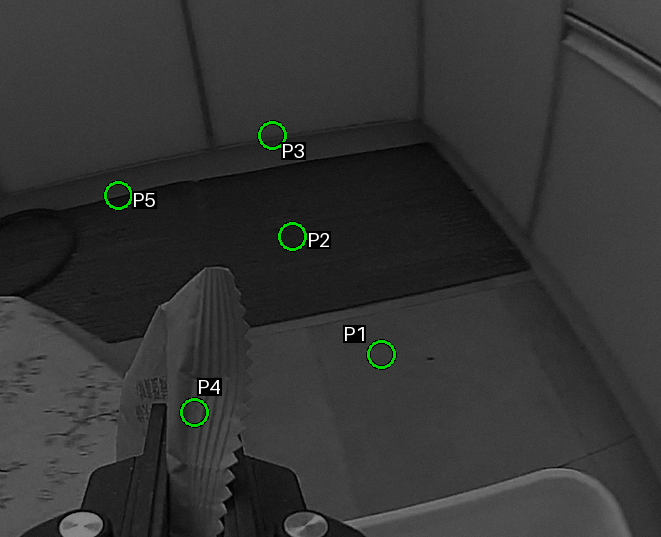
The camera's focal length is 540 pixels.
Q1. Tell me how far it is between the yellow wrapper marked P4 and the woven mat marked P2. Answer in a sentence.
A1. Going straight from the yellow wrapper marked P4 to the woven mat marked P2 covers 805 mm.

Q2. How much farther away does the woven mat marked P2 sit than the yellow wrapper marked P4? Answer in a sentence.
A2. The extra depth of the woven mat marked P2 over the yellow wrapper marked P4 is 801 mm.

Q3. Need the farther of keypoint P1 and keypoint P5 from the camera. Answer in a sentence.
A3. Checking keypoint P1 against keypoint P5, the farther from the camera turns out to be keypoint P5.

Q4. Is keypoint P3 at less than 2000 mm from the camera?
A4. yes

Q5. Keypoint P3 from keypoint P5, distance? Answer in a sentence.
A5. The estimated distance from keypoint P5 to keypoint P3 is 318 mm.

